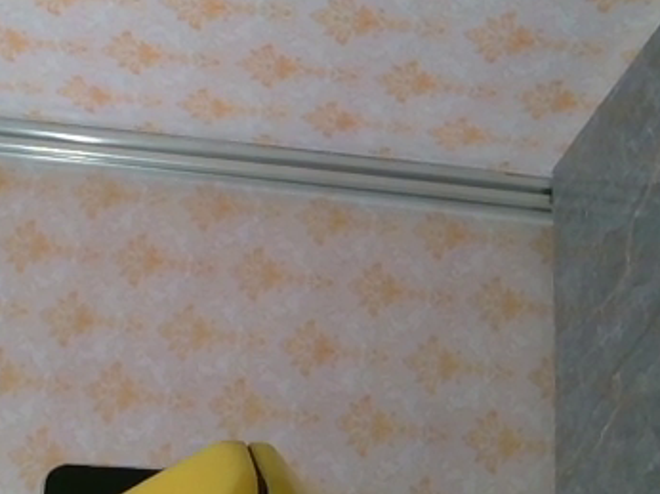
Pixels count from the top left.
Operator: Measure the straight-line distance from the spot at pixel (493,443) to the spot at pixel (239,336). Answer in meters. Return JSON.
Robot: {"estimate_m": 0.266}
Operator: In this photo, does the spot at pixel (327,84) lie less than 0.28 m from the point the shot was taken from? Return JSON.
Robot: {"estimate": false}
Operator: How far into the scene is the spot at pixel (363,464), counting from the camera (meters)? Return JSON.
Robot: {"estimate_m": 0.699}
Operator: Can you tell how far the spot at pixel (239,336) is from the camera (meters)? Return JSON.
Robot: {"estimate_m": 0.739}
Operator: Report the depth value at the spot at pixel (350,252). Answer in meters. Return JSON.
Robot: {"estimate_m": 0.785}
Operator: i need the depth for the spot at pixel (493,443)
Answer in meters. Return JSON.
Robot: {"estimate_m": 0.718}
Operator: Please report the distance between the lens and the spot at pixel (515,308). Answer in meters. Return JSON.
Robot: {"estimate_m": 0.776}
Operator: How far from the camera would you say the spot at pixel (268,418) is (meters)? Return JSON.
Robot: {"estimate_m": 0.709}
